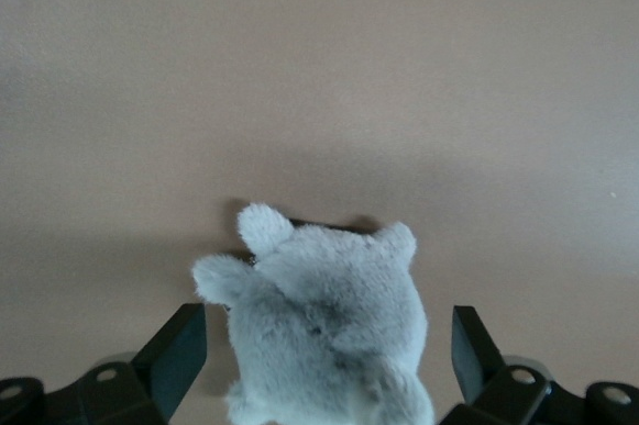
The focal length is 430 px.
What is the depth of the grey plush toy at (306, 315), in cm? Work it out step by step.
Real span ≈ 8.6 cm
Endpoints: (228, 315), (426, 315)
Span in pixels = 426 - 228 = 198 px
Depth = focal length × real span / span in pixels = 430 × 8.6 / 198 = 18.7 cm
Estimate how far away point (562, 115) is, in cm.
27.2
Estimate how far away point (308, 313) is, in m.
0.174
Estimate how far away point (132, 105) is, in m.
0.189
